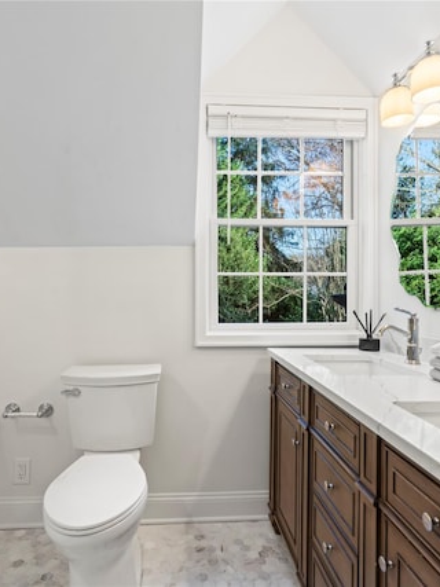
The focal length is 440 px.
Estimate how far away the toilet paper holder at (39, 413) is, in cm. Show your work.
Opposite edges: (3, 410), (54, 410)
Physical size ≈ 25.3 cm
Apparent size = 54 - 3 = 51 px
Distance from the camera = focal length · physical size / apparent size = 440 · 25.3 / 51 = 218.3 cm
